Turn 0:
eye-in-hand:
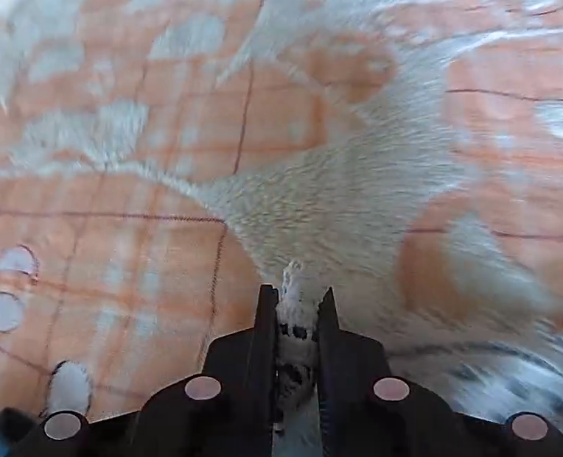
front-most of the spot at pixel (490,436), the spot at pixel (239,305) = spot at pixel (490,436)
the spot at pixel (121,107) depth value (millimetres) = 253
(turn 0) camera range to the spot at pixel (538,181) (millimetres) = 160
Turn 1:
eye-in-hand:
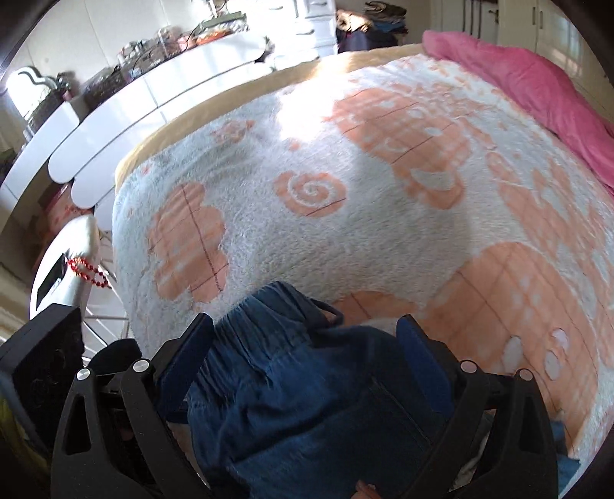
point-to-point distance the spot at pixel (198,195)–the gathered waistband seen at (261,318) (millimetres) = 178
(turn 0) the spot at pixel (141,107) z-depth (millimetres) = 248
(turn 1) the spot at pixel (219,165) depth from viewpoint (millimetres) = 254
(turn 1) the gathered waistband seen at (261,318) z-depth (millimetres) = 112
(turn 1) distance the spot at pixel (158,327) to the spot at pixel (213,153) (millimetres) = 217
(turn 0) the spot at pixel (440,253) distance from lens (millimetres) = 157
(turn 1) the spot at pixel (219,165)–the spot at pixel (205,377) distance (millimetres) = 231
